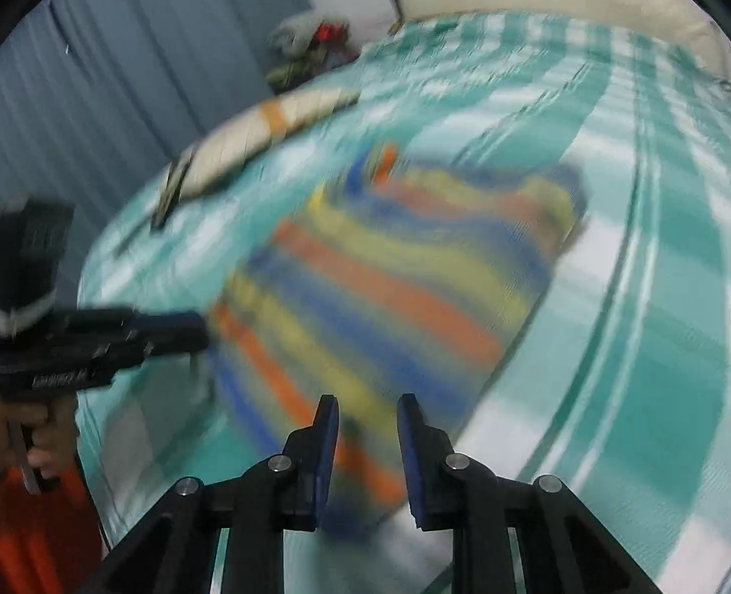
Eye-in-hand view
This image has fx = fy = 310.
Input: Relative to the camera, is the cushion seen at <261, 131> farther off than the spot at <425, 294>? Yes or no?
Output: yes
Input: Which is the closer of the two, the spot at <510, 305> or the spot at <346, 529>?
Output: the spot at <346, 529>
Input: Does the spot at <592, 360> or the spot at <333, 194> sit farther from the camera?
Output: the spot at <333, 194>
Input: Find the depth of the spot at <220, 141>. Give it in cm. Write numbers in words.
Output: forty-four centimetres
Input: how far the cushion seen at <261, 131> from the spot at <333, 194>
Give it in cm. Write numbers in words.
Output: thirty-one centimetres
